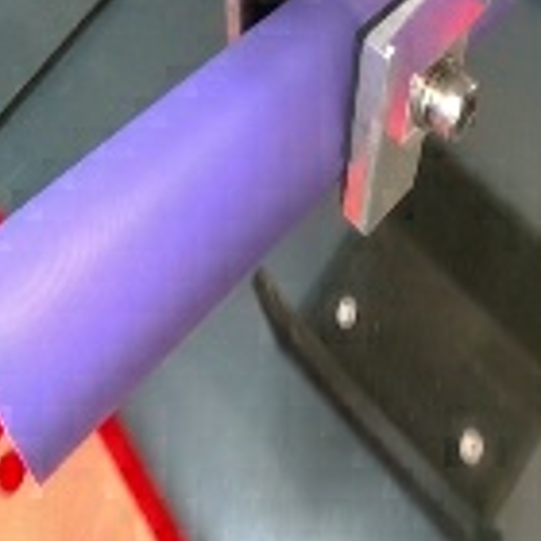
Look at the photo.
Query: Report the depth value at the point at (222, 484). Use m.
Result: About 0.303 m
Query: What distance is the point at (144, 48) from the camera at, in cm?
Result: About 38.4 cm
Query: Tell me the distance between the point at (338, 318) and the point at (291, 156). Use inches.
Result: About 7.2 in
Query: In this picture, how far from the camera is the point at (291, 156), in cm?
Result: About 13.0 cm
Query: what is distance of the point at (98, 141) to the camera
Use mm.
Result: About 370 mm
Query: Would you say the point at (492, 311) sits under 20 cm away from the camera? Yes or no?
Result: No
